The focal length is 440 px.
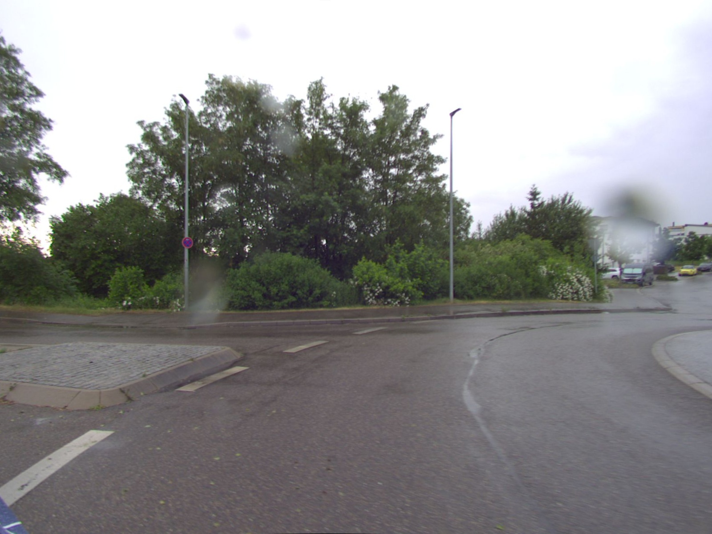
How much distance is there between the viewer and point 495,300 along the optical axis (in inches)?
799

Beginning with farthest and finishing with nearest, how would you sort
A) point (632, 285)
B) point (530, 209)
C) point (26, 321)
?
1. point (632, 285)
2. point (530, 209)
3. point (26, 321)

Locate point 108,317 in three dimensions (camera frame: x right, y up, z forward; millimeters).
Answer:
(-8598, -1714, 14899)

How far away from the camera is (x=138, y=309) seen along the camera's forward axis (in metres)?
17.2

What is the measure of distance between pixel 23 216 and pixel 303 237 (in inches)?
500

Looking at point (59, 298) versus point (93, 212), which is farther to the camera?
point (93, 212)

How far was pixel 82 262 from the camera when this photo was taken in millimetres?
21520

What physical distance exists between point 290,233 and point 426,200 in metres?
7.71

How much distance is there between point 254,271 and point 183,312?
3.05m

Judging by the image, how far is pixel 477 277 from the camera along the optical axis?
21.3m

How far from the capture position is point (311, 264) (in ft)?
58.9

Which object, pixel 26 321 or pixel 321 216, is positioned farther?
pixel 321 216

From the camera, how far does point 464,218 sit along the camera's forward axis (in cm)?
4061

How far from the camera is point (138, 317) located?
1498 centimetres

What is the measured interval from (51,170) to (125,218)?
409 centimetres

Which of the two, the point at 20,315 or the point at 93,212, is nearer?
the point at 20,315

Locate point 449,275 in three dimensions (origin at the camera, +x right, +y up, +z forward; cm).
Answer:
(420, -35, 2041)

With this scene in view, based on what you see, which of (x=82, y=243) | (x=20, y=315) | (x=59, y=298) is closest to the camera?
(x=20, y=315)

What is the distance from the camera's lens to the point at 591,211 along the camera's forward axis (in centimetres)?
3443

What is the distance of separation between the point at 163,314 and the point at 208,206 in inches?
406

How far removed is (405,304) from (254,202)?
855cm

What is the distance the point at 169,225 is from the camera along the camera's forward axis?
84.4 ft

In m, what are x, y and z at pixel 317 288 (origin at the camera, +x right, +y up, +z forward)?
(-1.50, -0.80, 17.18)
